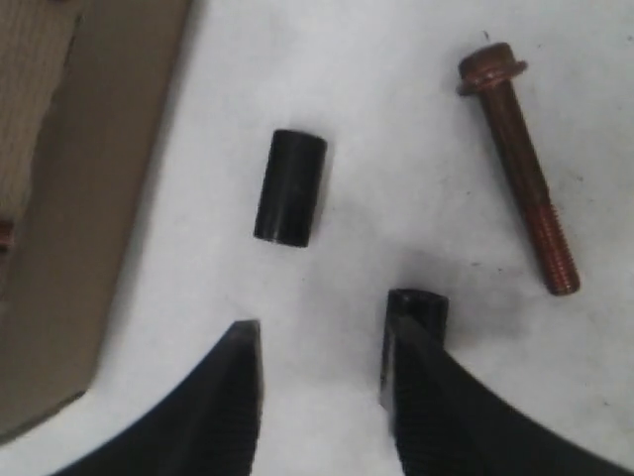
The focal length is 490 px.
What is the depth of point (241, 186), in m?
0.16
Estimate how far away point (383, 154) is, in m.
0.15
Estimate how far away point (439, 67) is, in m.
0.15
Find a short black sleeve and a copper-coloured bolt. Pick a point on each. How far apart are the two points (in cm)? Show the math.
Short black sleeve: at (289, 187), depth: about 14.3 cm
Copper-coloured bolt: at (519, 168), depth: about 14.0 cm
Offset across the image: about 6.6 cm
Depth offset = 14.3 - 14.0 = 0.3 cm
Straight-line distance = sqrt(offset across the image^2 + depth offset^2) = sqrt(6.6^2 + 0.3^2) = 6.6 cm
